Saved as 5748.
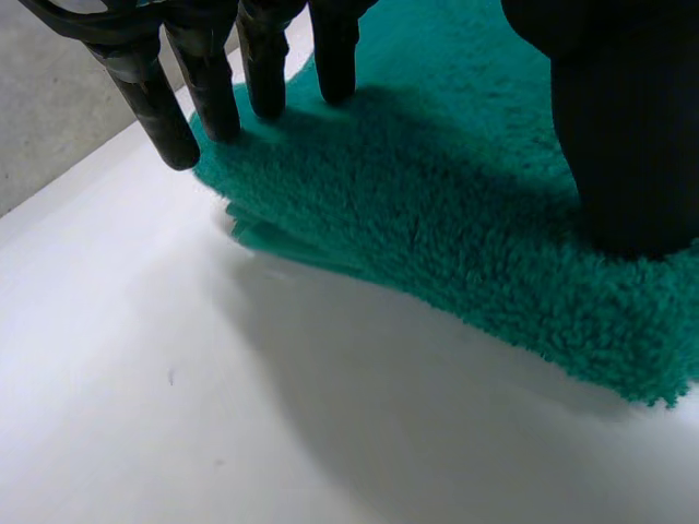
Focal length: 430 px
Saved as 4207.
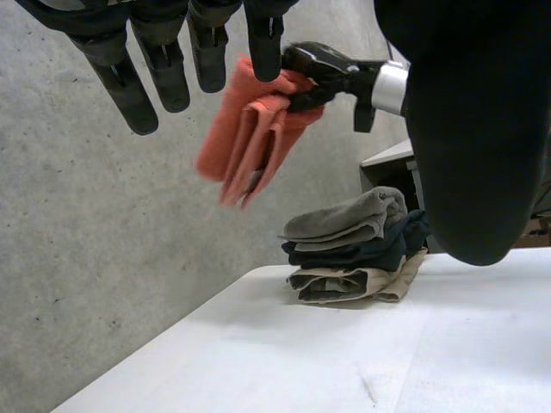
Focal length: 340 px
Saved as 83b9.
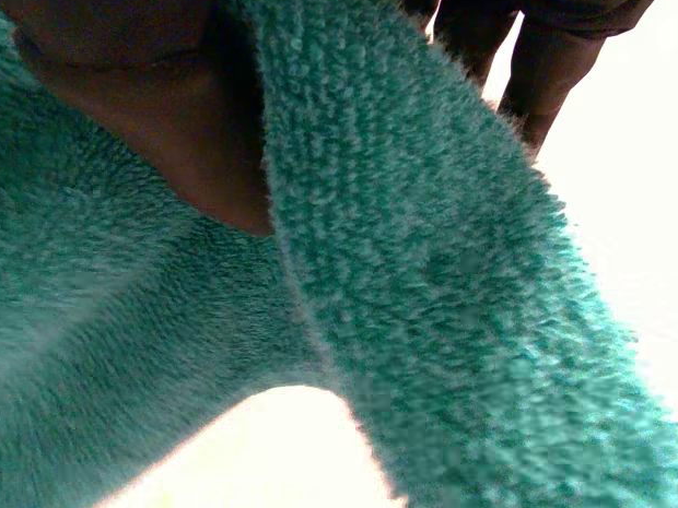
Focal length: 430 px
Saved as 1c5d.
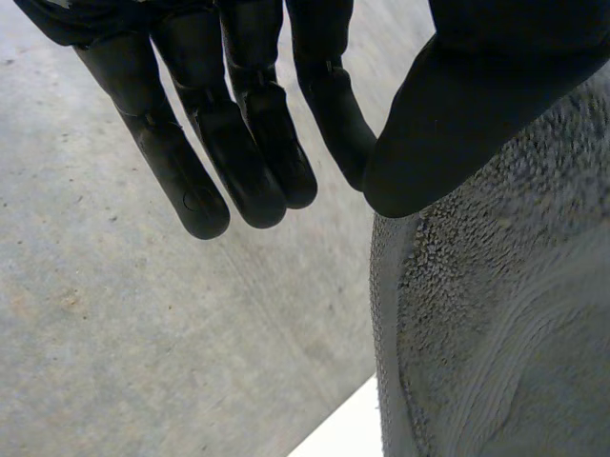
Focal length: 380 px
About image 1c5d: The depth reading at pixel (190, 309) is 62.1 cm.
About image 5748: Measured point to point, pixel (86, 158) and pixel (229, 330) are 49.9 cm apart.
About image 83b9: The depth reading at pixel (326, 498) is 48.4 cm.
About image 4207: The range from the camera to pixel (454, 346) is 42.3 cm.
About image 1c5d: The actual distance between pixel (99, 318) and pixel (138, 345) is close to 7.2 cm.
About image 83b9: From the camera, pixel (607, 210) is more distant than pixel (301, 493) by 7.5 cm.
